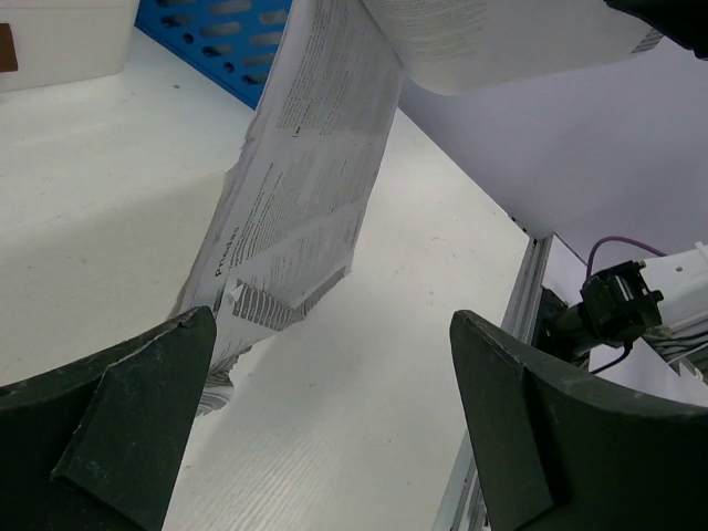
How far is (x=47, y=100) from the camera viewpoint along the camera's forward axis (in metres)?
0.378

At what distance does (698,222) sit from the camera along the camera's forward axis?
0.728 m

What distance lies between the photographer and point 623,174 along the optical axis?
0.739 meters

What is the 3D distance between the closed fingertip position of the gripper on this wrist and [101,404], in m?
0.079

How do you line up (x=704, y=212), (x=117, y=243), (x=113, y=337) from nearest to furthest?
(x=113, y=337) → (x=117, y=243) → (x=704, y=212)

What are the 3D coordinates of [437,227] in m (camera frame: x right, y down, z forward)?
(0.133, -0.061, 0.628)

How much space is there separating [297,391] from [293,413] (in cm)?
1.9

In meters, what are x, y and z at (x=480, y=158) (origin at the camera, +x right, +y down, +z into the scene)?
(0.257, -0.211, 0.824)

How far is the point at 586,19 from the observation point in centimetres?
23.0

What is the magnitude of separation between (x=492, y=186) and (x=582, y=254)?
22.0 centimetres

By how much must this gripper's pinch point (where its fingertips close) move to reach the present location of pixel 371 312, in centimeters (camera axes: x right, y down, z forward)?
(3.2, 2.8, 31.1)

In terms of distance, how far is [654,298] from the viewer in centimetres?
49.5

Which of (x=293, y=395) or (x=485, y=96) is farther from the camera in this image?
(x=485, y=96)

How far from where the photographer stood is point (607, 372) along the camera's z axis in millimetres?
672

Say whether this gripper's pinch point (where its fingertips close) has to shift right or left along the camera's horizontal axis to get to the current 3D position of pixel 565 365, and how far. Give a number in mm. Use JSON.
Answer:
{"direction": "right", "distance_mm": 54}

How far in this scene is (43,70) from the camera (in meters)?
0.370

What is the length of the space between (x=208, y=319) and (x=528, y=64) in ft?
0.768

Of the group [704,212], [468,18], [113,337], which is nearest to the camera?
[468,18]

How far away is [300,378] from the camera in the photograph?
370mm

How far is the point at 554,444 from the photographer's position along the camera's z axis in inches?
2.97

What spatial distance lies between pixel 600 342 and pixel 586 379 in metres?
0.570

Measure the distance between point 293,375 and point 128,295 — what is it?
145 millimetres

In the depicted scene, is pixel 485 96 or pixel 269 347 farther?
pixel 485 96

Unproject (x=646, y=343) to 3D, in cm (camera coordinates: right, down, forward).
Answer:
(57.0, 14.0, 81.4)

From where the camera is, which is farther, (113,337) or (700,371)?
(700,371)

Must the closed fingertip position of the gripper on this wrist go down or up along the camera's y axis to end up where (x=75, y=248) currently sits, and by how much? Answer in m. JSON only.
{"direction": "up", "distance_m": 0.033}
